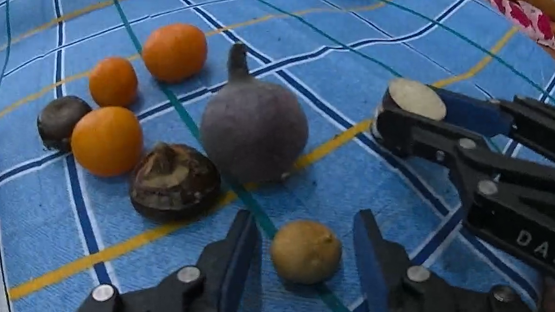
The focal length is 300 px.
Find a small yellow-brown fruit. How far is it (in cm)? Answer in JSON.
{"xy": [306, 252], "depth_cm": 10.1}
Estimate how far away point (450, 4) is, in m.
0.32
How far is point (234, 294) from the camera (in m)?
0.08
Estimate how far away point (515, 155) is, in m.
0.18
